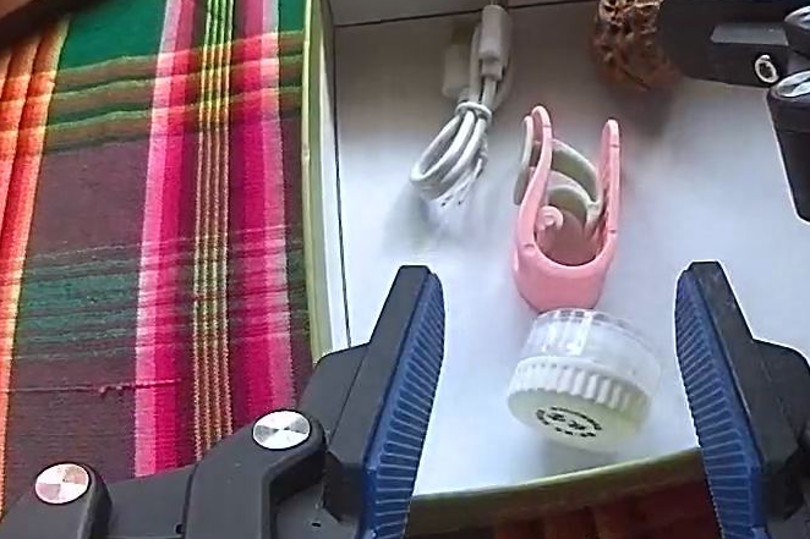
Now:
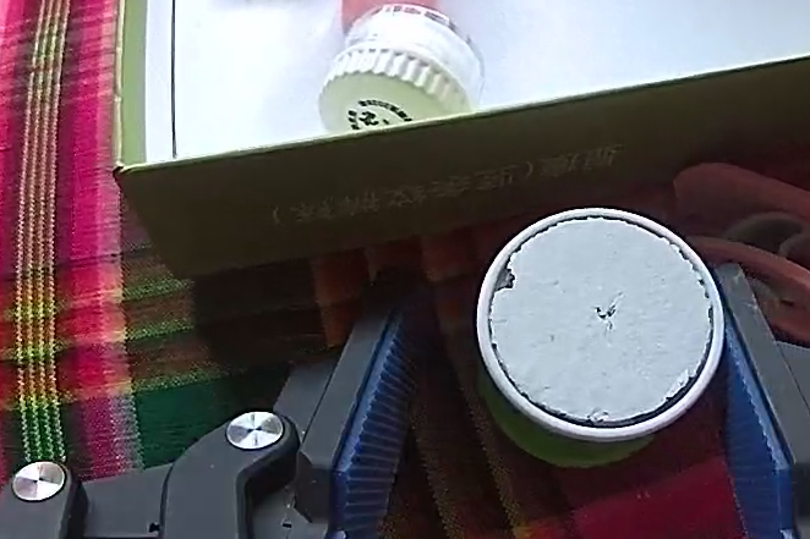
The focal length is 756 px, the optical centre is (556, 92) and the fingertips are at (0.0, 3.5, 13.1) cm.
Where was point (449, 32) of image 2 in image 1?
[634, 336]
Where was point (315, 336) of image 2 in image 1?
out of view
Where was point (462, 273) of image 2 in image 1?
[632, 536]
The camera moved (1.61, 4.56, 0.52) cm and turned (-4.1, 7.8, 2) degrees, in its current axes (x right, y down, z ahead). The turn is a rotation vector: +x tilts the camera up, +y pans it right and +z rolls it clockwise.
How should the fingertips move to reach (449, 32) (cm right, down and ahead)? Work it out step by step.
Match in image 1: (634, 336)
Lens distortion: small
Without the rotation = (634, 336) rotated by (4.1, -7.8, -2) degrees = (538, 275)
Disparity in y = 275 − 32 = 243 px
Pixels from centre = 275 − 92 = 183 px
Depth = (focal length × move down − pixels from centre × move ahead) / disparity = (756 × 4.56 − 183 × 0.52) / 243 = (3447.36 − 95.16) / 243 = 3352.2 / 243 = 13.8 cm
Right of the camera = (x − centre x) × depth / focal length = (449 − 556) × 13.8 / 756 = -2.0 cm
Down from the camera = (y − centre y) × depth / focal length = (32 − 92) × 13.8 / 756 = -1.1 cm
From the fingertips = (right, down, depth) − fingertips = (-2.0, -1.1, 13.8) − (0.0, 3.5, 13.1) = (-2.0, -4.6, 0.7) cm
Between the fingers? no
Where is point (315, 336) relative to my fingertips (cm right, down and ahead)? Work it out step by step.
Match in image 1: out of view, so can't triangulate
Estimated depth ≈ 12.1 cm
Right of the camera ≈ -4.2 cm
Down from the camera ≈ 4.2 cm
From the fingertips = (right, down, depth) − fingertips = (-4.2, 4.2, 12.1) − (0.0, 3.5, 13.1) = (-4.2, 0.7, -1.0) cm
Between the fingers? maybe
